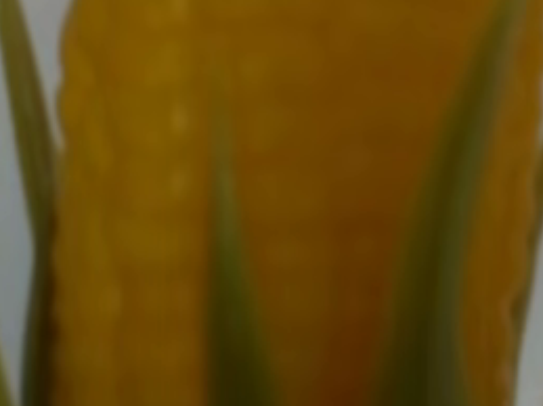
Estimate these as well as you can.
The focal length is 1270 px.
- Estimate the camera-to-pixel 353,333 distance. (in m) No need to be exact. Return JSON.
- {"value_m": 0.08}
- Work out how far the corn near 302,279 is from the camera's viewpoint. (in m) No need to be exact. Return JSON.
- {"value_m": 0.08}
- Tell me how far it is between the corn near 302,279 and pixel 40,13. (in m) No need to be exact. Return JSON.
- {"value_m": 0.36}
